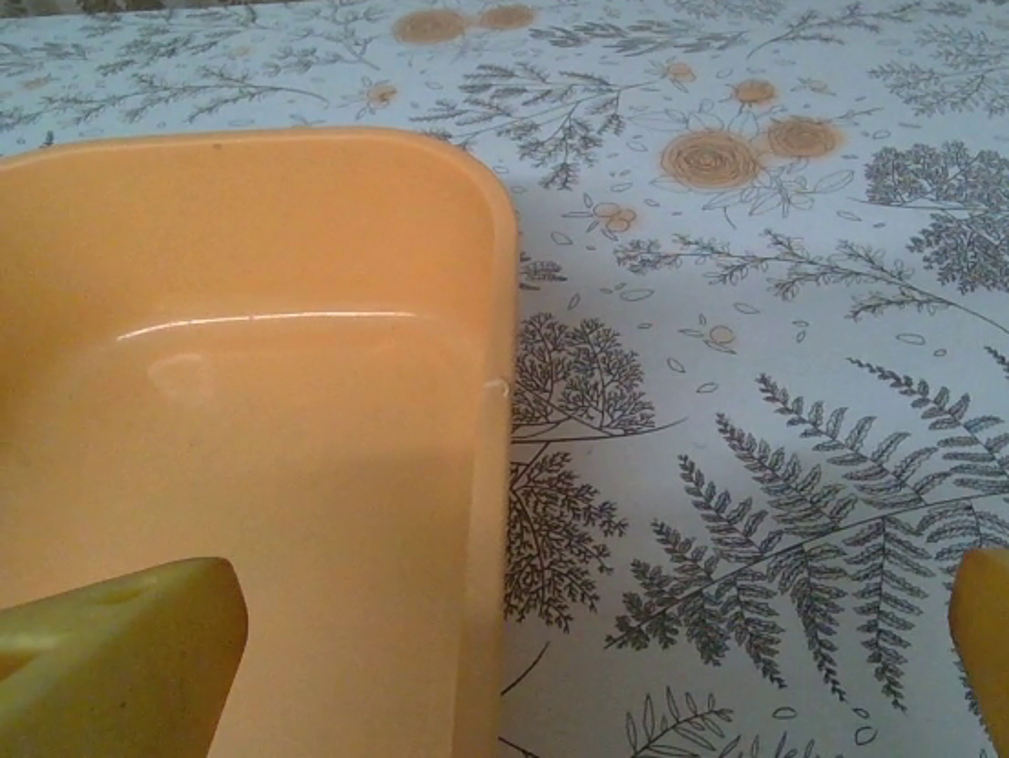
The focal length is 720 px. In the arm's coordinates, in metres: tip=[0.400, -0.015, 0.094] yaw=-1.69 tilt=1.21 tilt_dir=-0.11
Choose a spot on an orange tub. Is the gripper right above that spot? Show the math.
Orange tub: at (219, 410)
Where the gripper would land: (610, 745)
Offset right in the picture ≈ -0.110 m
Offset up in the picture ≈ 0.088 m
Picture right, in the arm's axes = (cos(yaw), sin(yaw)) = (cos(-1.69), sin(-1.69)) = (-0.119, -0.993)
Picture up, in the arm's axes = (-sin(yaw), cos(yaw)) = (0.993, -0.119)
Move = offset right × picture right + offset up × picture up = -0.110 × (-0.119, -0.993) + 0.088 × (0.993, -0.119) = (0.100, 0.099) m
New position = tip + move = (0.400, -0.015) + (0.100, 0.099) = (0.500, 0.084) m
Length of the move = √(0.100² + 0.099²) = 0.141 m
Lined up (within 0.02 m)? 0.141 ≥ 0.02, so no
